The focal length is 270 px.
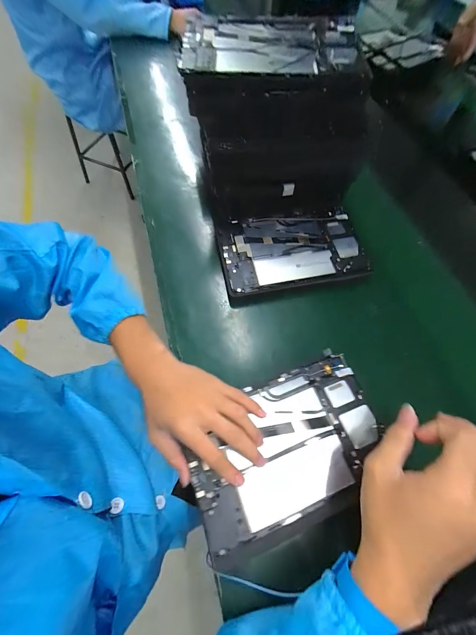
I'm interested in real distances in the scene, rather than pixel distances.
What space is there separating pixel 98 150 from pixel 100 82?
15.67 inches

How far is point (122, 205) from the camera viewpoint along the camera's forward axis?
158.0 centimetres

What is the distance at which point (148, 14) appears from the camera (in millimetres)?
839

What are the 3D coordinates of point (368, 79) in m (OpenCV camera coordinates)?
(0.170, -0.310, 0.347)

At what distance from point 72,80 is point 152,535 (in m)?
1.480

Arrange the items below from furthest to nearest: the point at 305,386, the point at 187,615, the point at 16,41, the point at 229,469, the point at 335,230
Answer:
the point at 16,41, the point at 187,615, the point at 335,230, the point at 305,386, the point at 229,469

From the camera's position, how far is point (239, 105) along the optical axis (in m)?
0.357

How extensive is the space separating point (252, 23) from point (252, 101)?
13.6cm

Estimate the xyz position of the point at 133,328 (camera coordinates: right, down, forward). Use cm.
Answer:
(-13.8, 1.5, 35.1)

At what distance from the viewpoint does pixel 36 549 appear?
0.694 ft

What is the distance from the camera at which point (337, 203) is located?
48.4 centimetres

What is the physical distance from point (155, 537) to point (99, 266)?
44.6 centimetres

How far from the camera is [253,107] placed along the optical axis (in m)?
0.360

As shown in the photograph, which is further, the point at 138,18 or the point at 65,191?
the point at 65,191

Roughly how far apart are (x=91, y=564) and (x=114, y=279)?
312 millimetres

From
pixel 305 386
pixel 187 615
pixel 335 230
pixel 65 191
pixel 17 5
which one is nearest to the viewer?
pixel 305 386

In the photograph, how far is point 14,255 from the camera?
0.312 meters

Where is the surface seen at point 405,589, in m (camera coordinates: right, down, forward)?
(0.125, 0.203, 0.198)

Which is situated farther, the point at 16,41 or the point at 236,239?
the point at 16,41

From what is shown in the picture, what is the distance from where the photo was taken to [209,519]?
0.287 m

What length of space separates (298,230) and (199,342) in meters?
0.267

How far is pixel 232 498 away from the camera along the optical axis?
297mm

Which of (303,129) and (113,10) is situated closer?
(303,129)
